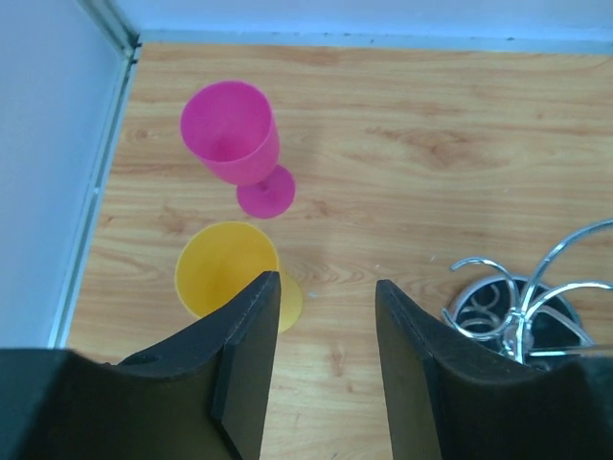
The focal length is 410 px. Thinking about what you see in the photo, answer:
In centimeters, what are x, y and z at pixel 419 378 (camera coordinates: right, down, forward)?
(2.1, 2.7, 7.5)

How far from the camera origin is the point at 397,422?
0.100m

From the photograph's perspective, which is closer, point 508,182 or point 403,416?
point 403,416

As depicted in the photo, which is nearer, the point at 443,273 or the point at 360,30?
the point at 443,273

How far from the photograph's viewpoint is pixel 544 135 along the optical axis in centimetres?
50.1

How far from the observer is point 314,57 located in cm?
57.7

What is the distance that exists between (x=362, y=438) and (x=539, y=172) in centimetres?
37.1

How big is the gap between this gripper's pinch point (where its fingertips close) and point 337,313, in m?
0.330

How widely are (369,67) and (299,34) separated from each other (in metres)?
0.120

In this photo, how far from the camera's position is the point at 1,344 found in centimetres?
48.1

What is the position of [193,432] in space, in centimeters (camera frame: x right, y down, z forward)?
(-1.7, 3.0, 6.1)

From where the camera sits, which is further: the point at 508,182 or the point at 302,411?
the point at 508,182

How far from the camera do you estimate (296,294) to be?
0.479 m

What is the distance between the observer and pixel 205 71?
59.1cm

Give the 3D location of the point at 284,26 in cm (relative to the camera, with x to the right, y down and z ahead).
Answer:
(-3.0, -29.3, 59.8)

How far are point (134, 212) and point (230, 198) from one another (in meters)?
0.125

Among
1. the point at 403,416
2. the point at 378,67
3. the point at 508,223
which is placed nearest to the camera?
the point at 403,416

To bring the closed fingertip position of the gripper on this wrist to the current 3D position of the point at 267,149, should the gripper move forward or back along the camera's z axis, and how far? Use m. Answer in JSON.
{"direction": "forward", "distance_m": 0.224}

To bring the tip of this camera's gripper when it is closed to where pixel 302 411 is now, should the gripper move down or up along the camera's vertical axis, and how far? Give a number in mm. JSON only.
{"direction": "down", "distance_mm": 175}

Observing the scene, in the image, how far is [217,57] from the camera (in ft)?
1.955

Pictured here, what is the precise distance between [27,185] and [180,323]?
24.4 centimetres

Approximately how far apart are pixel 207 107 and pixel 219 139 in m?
0.045

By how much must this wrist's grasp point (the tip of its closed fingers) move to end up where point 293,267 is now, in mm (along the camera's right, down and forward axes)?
(-22, 25, 342)

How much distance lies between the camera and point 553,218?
46.9cm

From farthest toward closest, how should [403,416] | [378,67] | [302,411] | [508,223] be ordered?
[378,67], [508,223], [302,411], [403,416]

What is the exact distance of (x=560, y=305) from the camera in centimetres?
42.3

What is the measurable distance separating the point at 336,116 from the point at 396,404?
19.02 inches
